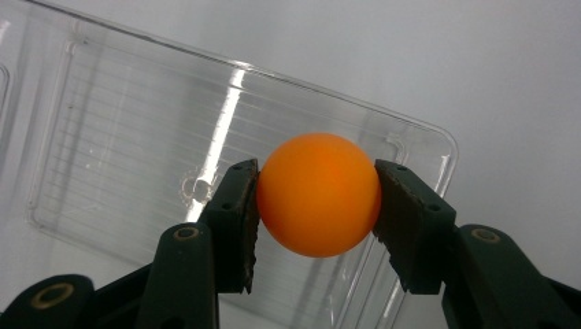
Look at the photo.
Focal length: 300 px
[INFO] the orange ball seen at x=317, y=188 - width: 3 centimetres.
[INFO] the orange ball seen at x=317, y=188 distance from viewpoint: 8 centimetres.
